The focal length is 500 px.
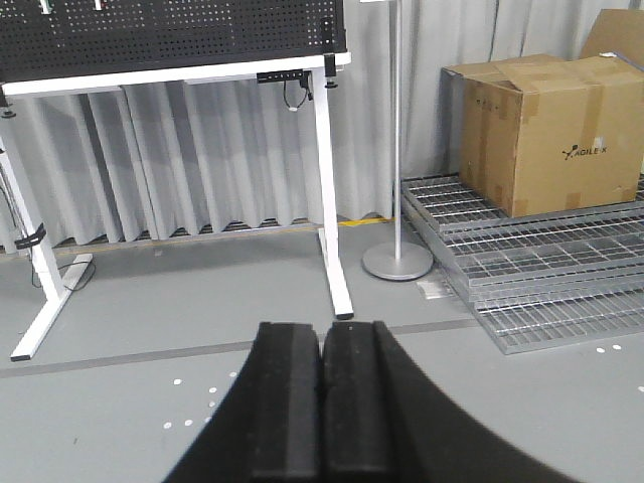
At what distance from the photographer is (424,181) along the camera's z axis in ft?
7.359

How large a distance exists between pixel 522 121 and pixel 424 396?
1724 mm

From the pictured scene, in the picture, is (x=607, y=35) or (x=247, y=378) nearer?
(x=247, y=378)

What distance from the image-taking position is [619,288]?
166.7 cm

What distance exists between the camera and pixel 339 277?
186.7cm

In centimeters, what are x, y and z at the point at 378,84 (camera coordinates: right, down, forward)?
(23.8, -59.0, 206.9)

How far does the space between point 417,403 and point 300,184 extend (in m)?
2.187

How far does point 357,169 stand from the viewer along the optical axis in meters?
2.241

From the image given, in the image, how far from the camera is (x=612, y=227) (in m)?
1.840

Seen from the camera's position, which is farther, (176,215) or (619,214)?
(176,215)

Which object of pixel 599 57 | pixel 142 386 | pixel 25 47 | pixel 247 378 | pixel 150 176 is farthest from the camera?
pixel 150 176

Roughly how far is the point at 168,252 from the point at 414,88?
1.312 m

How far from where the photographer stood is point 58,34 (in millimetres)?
1280

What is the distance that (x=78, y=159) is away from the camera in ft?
6.973

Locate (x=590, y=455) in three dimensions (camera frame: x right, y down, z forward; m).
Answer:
(0.613, 0.523, 1.149)

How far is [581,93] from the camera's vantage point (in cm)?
163.5

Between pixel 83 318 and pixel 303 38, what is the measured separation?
1.236 meters

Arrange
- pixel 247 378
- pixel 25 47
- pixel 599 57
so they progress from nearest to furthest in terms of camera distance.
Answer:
pixel 247 378
pixel 25 47
pixel 599 57

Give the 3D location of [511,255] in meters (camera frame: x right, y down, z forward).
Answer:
(0.651, 0.099, 1.717)

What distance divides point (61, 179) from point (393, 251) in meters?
1.423

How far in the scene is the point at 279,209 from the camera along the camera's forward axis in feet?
7.449

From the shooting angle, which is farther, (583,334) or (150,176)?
(150,176)

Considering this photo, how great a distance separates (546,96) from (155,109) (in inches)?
57.32
